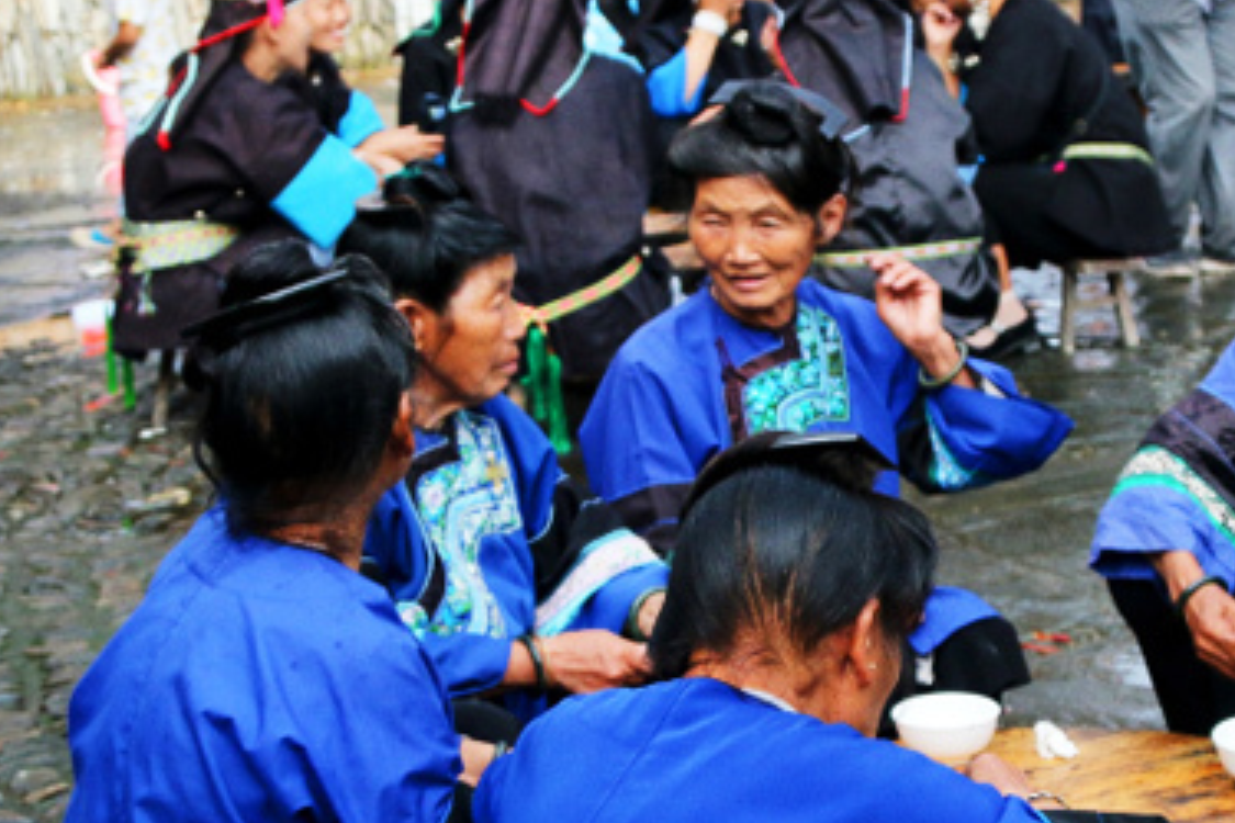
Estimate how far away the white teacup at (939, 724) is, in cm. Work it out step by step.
Edges: (889, 711), (1002, 711)
Real size: about 15.7 cm
Size in pixels = 1002 - 889 = 113 px
Focal length: about 2470 px
Depth = focal length * real size / size in pixels = 2470 * 15.7 / 113 = 343.2 cm
